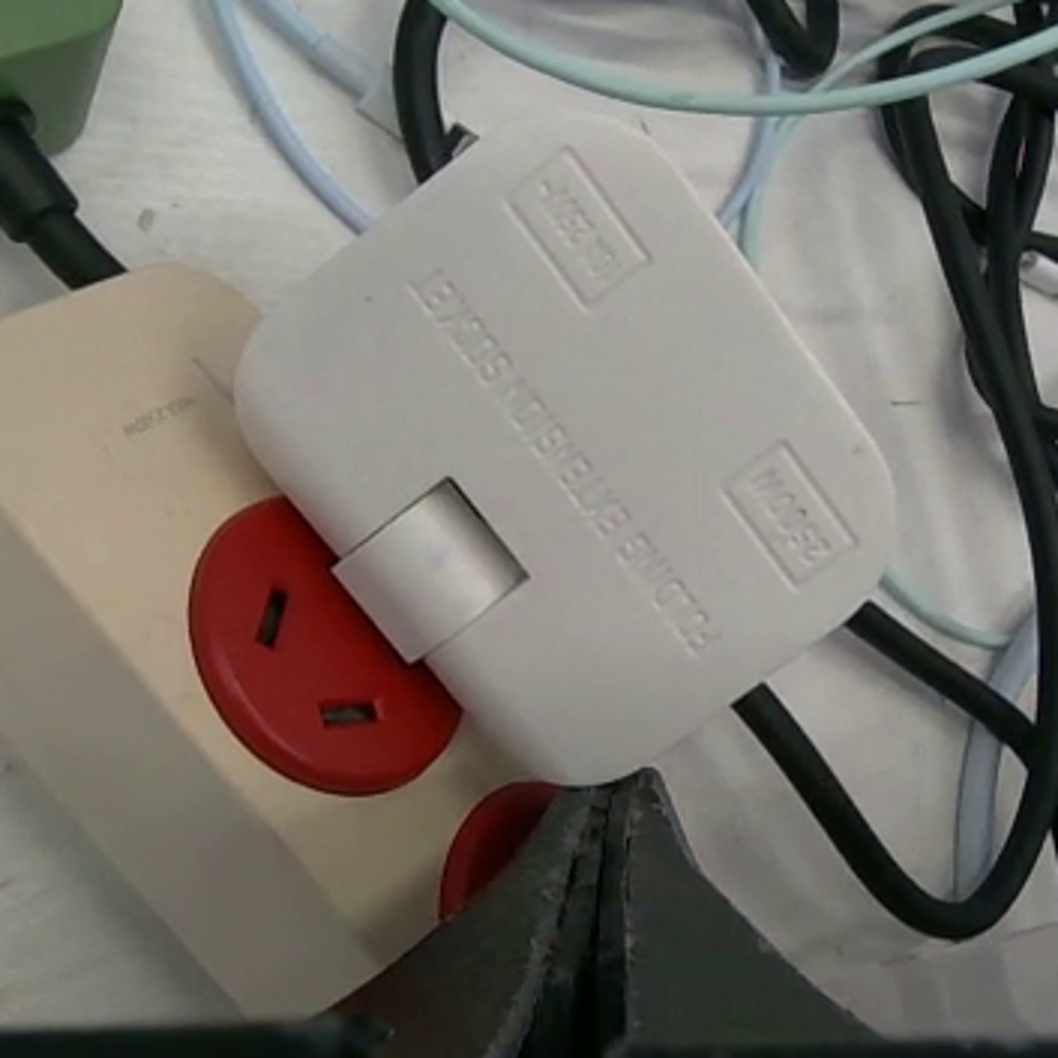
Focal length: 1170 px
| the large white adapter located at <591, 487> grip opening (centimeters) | 5.5 |
